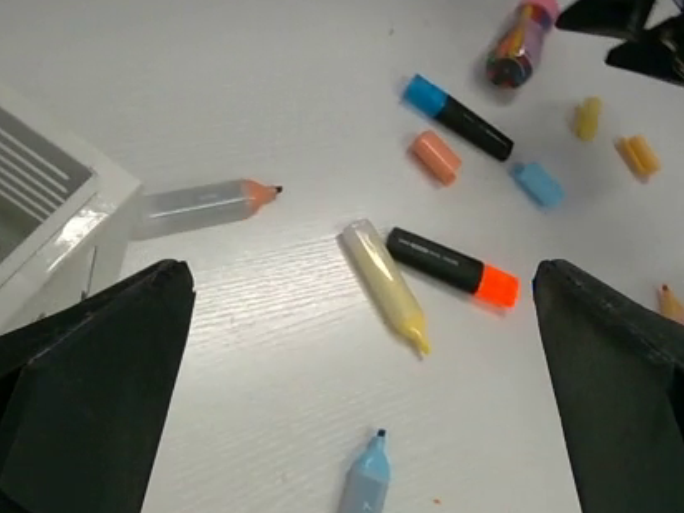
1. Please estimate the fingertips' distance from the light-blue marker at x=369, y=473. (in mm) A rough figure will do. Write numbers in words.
Two hundred seventy-two millimetres.
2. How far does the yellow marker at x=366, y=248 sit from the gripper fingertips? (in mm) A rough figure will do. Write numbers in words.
Three hundred two millimetres.
